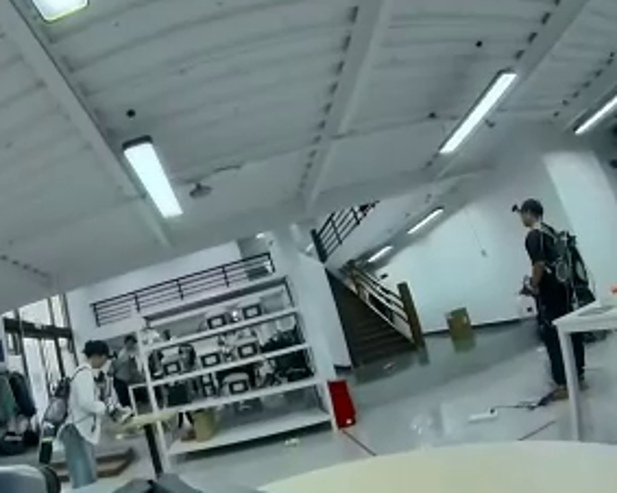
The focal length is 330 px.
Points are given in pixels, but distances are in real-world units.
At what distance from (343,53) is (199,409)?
3826mm

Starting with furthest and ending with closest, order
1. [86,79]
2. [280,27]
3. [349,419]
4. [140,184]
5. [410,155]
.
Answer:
[410,155] → [349,419] → [140,184] → [280,27] → [86,79]

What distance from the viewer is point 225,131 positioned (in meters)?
2.856

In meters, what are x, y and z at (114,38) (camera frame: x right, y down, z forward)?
(-0.953, -1.253, 1.562)

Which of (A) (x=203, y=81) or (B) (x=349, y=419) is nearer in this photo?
(A) (x=203, y=81)

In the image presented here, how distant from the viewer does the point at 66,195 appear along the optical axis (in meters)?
2.494

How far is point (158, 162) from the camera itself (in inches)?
86.57

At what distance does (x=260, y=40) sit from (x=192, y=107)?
2.312ft

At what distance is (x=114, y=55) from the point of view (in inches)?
65.34

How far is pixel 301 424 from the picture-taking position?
11.456ft

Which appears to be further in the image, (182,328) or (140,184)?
(182,328)

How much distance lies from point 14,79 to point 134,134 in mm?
1030

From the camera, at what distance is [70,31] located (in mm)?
1362

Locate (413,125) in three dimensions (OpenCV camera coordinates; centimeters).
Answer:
(117.6, -129.8, 385.6)

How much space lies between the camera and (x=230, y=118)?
107.47 inches

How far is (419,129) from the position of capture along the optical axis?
4.089 m

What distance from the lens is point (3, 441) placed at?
2.868 m

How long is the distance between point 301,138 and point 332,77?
31.48 inches

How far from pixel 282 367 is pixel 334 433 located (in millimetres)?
997

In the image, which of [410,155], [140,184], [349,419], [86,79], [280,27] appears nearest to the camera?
[86,79]

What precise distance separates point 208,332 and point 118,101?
8.642ft

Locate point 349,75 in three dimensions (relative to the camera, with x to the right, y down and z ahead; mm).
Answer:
(388, -1321, 2690)
